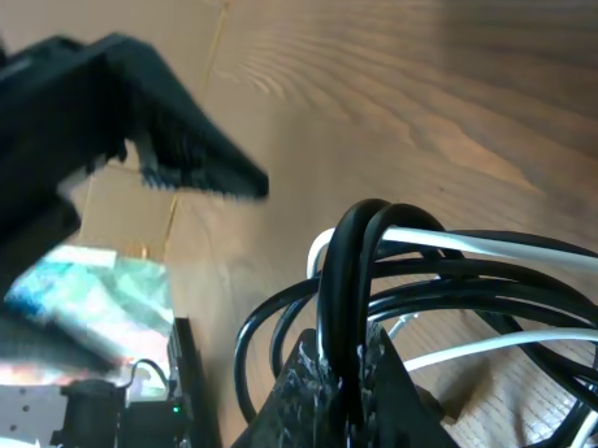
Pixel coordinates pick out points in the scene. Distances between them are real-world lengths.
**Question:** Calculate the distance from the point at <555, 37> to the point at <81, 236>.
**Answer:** 0.998m

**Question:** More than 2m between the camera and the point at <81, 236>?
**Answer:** no

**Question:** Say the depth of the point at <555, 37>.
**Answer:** 0.177m

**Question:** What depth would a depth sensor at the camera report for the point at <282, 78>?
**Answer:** 0.491m

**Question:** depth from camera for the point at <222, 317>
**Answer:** 0.539m

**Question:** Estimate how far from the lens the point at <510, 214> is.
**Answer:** 0.184m

